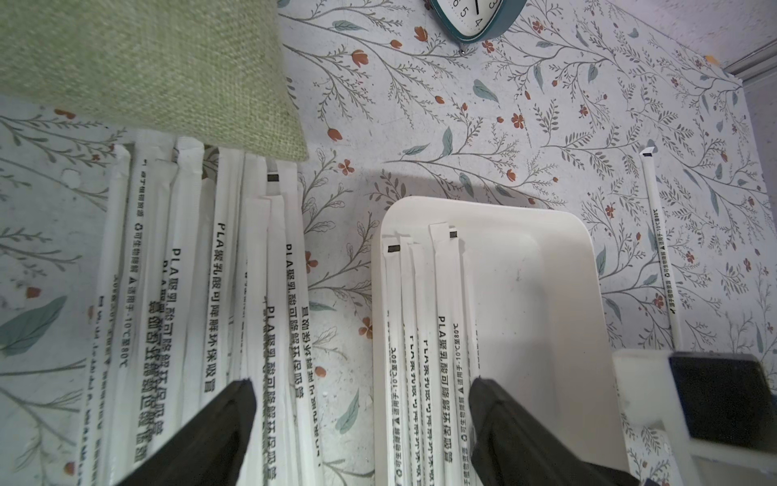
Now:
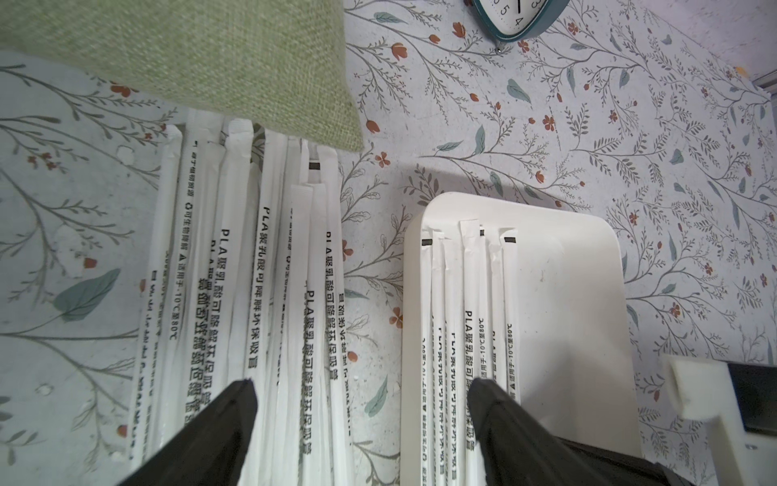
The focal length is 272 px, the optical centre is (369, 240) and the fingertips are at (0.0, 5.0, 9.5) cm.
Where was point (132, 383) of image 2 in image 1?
[79, 417]
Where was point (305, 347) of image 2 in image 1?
[266, 365]
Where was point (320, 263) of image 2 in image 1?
[281, 277]
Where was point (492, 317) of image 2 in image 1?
[466, 321]
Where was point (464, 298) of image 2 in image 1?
[437, 303]
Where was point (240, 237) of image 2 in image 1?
[193, 256]
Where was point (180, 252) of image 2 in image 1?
[130, 275]
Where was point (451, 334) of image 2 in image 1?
[423, 341]
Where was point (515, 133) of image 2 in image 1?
[484, 132]
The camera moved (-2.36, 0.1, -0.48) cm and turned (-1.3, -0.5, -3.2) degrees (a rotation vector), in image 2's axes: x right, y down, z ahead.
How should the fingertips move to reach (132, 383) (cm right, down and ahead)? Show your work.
Match in image 1: (79, 417)
Lens distortion: small
Corrected for the turn = (79, 417) rotated by (1.3, 0.5, 3.2) degrees = (79, 391)
Shift in x = 79 − 132 = -53 px
Pixels from centre = 79 − 369 = -290 px
Depth = (focal length × move right − pixels from centre × move ahead) / shift = (272 × (-2.36) − (-290) × (-0.48)) / (-53) = (-641.92 − 139.2) / (-53) = -781.12 / (-53) = 14.7 cm
Right of the camera ≈ -12.8 cm
Down from the camera ≈ 7.3 cm
Offset = (right, down, depth) − fingertips = (-12.8, 7.3, 14.7) − (0.0, 5.0, 9.5) = (-12.8, 2.3, 5.2) cm
Is that point where the fingertips would close? no
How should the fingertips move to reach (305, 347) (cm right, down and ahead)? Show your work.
Match in image 1: (266, 365)
Lens distortion: small
Corrected for the turn = (266, 365) rotated by (1.3, 0.5, 3.2) degrees = (263, 351)
Shift in x = 263 − 305 = -42 px
Pixels from centre = 263 − 369 = -106 px
Depth = (focal length × move right − pixels from centre × move ahead) / shift = (272 × (-2.36) − (-106) × (-0.48)) / (-42) = (-641.92 − 50.88) / (-42) = -692.8 / (-42) = 16.5 cm
Right of the camera ≈ -3.9 cm
Down from the camera ≈ 6.1 cm
Offset = (right, down, depth) − fingertips = (-3.9, 6.1, 16.5) − (0.0, 5.0, 9.5) = (-3.9, 1.1, 7.0) cm
Is that point where the fingertips would close? no
